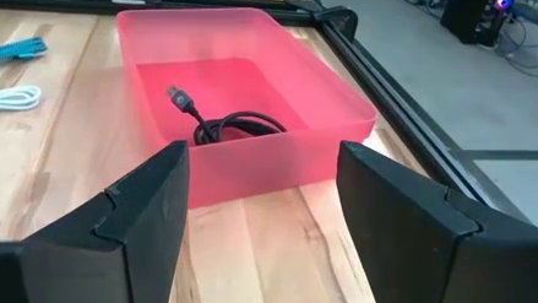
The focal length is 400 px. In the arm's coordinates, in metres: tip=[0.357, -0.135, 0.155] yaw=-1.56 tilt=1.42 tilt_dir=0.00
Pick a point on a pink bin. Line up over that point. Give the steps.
Pink bin: at (223, 53)
Where the gripper would land: below the image
Gap right in the image ≈ -0.013 m
Gap up in the image ≈ 0.407 m
Image right, in the arm's axes = (cos(yaw), sin(yaw)) = (cos(-1.56), sin(-1.56)) = (0.011, -1.000)
Image up, in the arm's axes = (-sin(yaw), cos(yaw)) = (1.000, 0.011)
Move = gap right × image right + gap up × image up = -0.013 × (0.011, -1.000) + 0.407 × (1.000, 0.011) = (0.407, 0.017) m
Goal = tip + move = (0.357, -0.135) + (0.407, 0.017) = (0.764, -0.118) m
Length of the move = √(0.407² + 0.017²) = 0.407 m
Lined up to begin with (within 0.02 m)? 0.407 ≥ 0.02, so no
